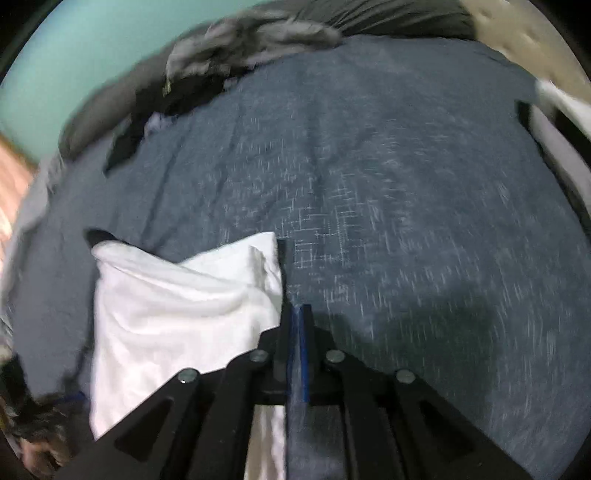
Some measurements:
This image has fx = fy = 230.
Tell me the distance from the viewpoint to the spot at pixel (212, 148).
Looks like 11in.
From where the camera sits, does the spot at pixel (257, 401) lie nearer than the white garment seen at (177, 306)? Yes or no?
Yes.
How far is the white garment seen at (177, 306) from the spot at pixel (271, 232)?
Roughly 4in.
the depth at the spot at pixel (185, 210)?
I'd say 9in.
Quick one: depth of the spot at pixel (271, 232)?
7in, roughly.
Depth estimate for the spot at pixel (471, 302), please.
It's about 4in away.
Please determine whether the spot at pixel (155, 380) is closer to the camera than the spot at pixel (258, 392). Yes or no?
No.
How distant is the spot at pixel (155, 380) from the spot at pixel (212, 148)?
That's roughly 11in.
